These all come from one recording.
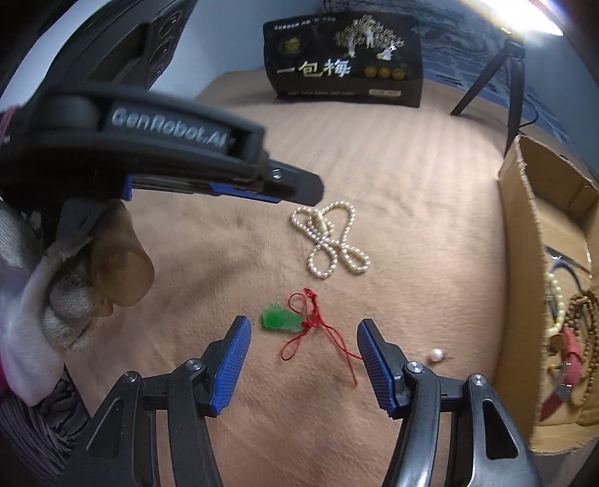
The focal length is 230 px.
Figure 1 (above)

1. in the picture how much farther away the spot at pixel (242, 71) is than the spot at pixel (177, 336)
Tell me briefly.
Roughly 27.5 cm farther from the camera.
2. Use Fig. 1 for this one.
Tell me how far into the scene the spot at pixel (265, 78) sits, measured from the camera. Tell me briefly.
About 39.5 cm.
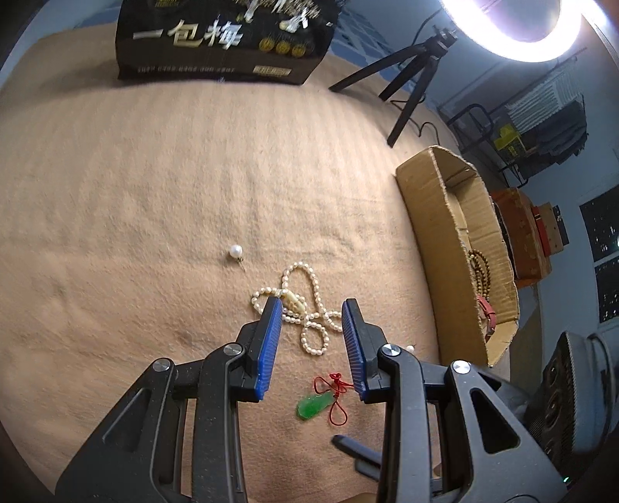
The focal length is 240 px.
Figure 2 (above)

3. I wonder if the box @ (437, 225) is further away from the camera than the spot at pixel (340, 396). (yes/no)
Yes.
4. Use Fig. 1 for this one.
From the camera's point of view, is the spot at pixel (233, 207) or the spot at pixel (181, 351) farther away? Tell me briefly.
It would be the spot at pixel (233, 207).
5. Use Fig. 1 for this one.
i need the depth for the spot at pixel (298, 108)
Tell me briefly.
The spot at pixel (298, 108) sits about 29.3 cm away.
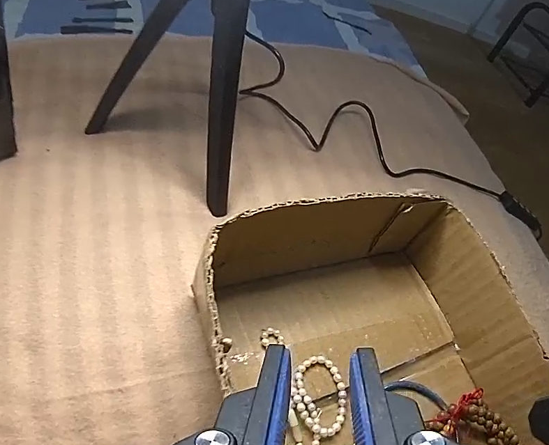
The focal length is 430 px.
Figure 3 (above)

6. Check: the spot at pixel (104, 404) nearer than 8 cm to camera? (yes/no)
No.
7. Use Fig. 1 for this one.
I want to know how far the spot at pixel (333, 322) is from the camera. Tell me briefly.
The depth is 15.0 cm.
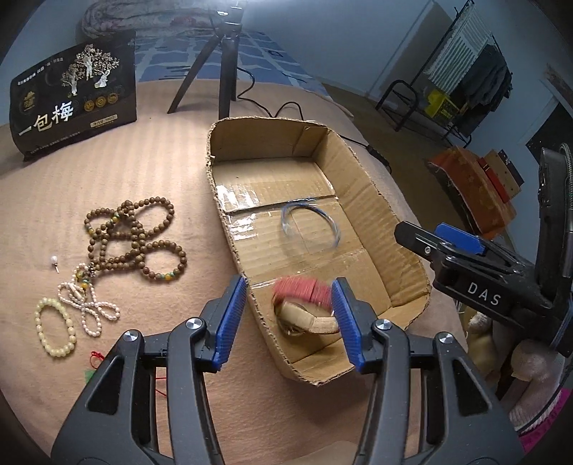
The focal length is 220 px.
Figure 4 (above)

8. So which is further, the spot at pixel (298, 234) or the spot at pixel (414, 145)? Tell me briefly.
The spot at pixel (414, 145), I'd say.
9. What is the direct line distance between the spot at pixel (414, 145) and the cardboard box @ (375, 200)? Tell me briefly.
They're about 170.0 cm apart.
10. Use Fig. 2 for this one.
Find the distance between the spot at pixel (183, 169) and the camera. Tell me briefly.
It's about 15.8 cm away.
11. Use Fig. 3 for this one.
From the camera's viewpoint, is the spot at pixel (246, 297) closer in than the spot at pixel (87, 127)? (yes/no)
Yes.
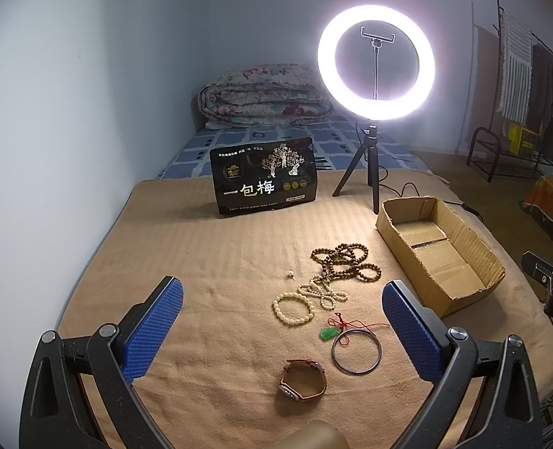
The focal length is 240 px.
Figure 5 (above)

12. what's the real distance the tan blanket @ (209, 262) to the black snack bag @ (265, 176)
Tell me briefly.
I'd say 22.4 cm.
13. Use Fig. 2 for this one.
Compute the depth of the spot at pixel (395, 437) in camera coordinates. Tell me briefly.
That's 4.1 cm.
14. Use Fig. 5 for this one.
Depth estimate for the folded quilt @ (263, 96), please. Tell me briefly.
109.0 cm from the camera.
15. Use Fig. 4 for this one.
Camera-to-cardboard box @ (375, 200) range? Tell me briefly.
It's roughly 24.5 cm from the lens.
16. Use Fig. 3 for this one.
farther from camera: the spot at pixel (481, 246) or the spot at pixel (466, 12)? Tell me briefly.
The spot at pixel (466, 12).
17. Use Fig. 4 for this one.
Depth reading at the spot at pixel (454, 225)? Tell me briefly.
Somewhere near 109.4 cm.
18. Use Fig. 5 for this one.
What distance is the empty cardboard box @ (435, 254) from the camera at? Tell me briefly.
I'd estimate 40.2 cm.
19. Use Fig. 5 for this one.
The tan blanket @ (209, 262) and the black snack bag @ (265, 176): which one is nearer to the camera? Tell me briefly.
The tan blanket is in front.
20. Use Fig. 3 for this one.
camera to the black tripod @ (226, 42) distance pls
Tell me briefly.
23.4 cm.
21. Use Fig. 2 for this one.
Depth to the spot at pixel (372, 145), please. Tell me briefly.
28.5 cm.
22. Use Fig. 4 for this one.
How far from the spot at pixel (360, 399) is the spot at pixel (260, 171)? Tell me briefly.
That's roughly 29.1 cm.
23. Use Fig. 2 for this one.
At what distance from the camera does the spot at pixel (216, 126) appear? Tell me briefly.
Estimated at 18.4 cm.
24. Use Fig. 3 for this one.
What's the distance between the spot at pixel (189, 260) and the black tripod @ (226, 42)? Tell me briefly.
I get 13.2 cm.
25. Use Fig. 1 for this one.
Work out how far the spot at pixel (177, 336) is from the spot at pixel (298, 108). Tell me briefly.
About 33.4 cm.
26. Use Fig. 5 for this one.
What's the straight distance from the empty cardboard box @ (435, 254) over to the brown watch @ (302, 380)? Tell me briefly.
About 34.4 cm, straight-line.
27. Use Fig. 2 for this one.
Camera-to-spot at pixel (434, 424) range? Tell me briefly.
Looks like 19.2 cm.
